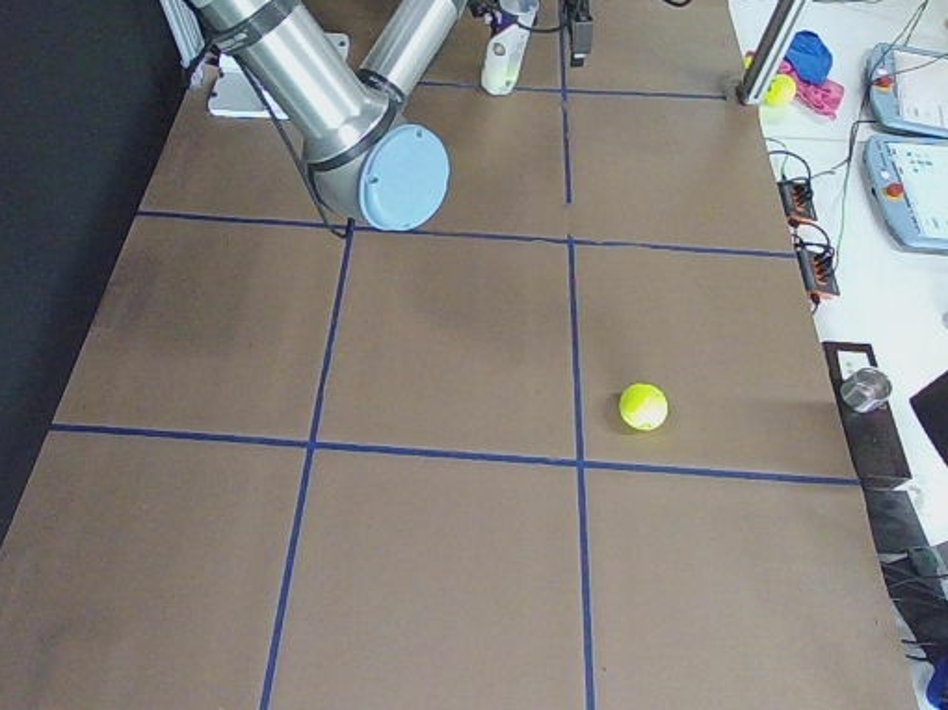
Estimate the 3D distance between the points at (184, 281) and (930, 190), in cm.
149.1
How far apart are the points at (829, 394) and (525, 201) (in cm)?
59.4
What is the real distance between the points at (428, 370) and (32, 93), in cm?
74.6
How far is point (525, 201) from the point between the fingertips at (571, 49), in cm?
29.9
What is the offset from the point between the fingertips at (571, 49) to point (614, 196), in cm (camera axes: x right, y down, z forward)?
11.7, 22.3, 18.8
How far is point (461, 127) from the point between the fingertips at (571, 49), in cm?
34.6
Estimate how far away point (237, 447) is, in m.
1.021
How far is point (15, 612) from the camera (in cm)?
89.9
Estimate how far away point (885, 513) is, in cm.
103.7
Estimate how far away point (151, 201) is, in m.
1.291
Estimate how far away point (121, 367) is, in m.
1.094
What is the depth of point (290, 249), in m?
1.226
